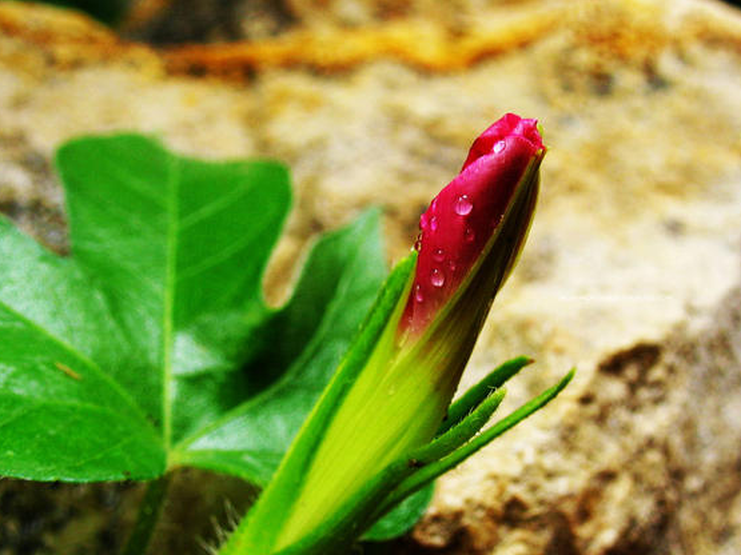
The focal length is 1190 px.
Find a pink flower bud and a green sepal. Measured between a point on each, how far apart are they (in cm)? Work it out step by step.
Pink flower bud: pixel (473, 216), depth ~ 6.9 cm
Green sepal: pixel (322, 419), depth ~ 7.6 cm
Gap in the image plane ~ 1.5 cm
Depth gap = 7.6 - 6.9 = 0.7 cm
Total distance = sqrt(gap in the image plane**2 + depth gap**2) = sqrt(1.5**2 + 0.7**2) = 1.7 cm
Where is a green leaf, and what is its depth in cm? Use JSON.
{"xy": [87, 315], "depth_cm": 8.7}
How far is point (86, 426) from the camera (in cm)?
8.1
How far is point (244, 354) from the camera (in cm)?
9.0
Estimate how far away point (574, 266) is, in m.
0.112
